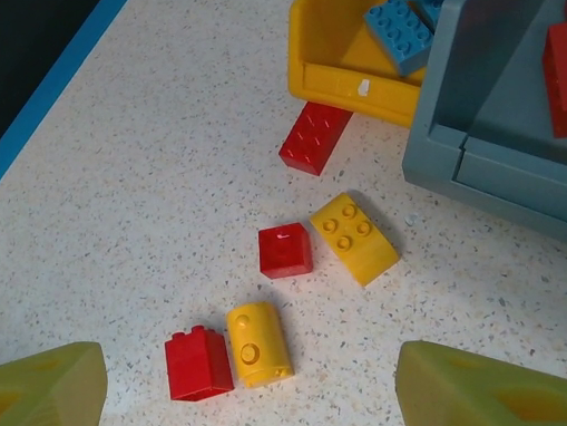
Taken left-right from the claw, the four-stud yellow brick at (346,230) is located 6.7 cm to the right.
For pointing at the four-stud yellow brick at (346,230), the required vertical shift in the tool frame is down.
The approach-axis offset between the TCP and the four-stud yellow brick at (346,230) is 18.4 cm.
